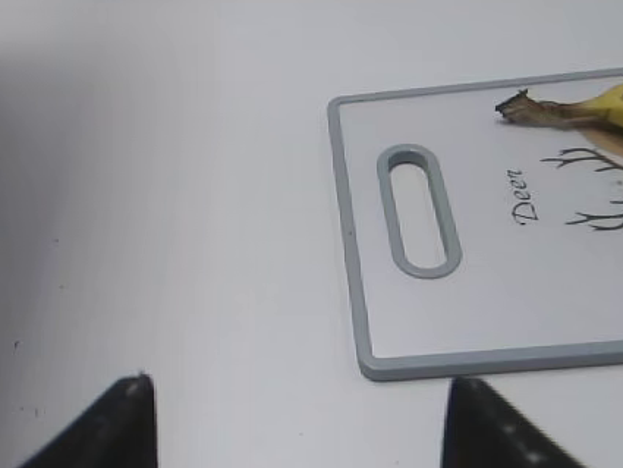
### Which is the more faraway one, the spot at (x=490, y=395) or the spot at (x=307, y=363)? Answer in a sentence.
Seen from the camera, of the spot at (x=490, y=395) and the spot at (x=307, y=363) the further one is the spot at (x=307, y=363).

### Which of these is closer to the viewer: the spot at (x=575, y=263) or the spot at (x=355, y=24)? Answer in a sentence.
Between the spot at (x=575, y=263) and the spot at (x=355, y=24), the lens is nearest to the spot at (x=575, y=263).

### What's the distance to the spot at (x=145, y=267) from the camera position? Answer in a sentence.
In this image, the depth of the spot at (x=145, y=267) is roughly 43.7 centimetres.

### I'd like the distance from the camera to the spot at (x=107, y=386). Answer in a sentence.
The camera is separated from the spot at (x=107, y=386) by 38.5 centimetres.

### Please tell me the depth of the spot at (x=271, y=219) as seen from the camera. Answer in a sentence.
From the look of it, the spot at (x=271, y=219) is 45.7 centimetres from the camera.

